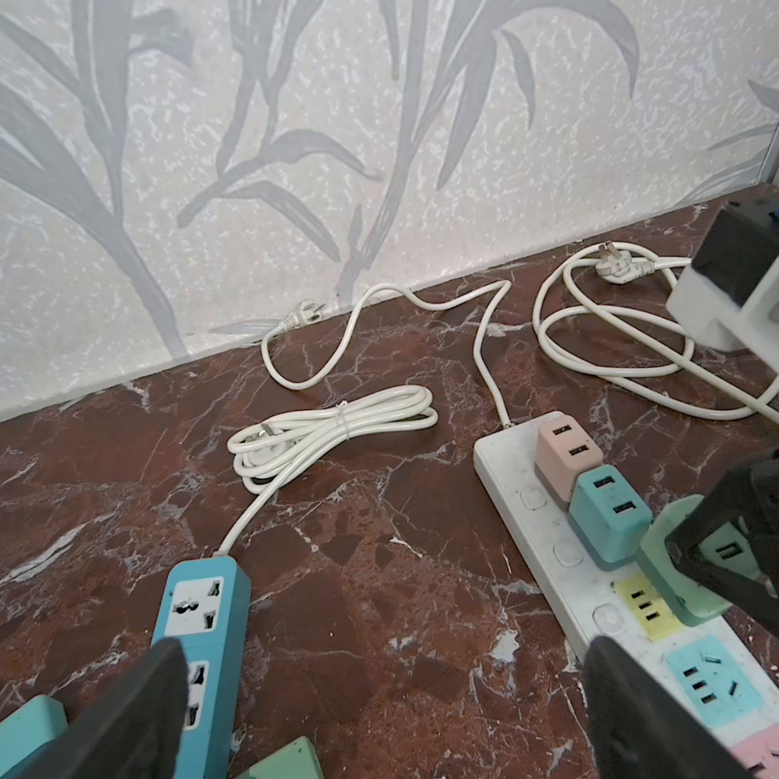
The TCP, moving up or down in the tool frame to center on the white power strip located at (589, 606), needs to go 5.8 inches down.
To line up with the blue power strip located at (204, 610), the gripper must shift left.
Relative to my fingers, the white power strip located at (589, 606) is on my right.
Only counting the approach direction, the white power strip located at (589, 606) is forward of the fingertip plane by 5.5 inches.
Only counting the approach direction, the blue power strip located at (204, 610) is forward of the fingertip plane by 6.3 inches.
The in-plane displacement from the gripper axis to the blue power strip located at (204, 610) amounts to 4.5 inches left and 6.8 inches down.
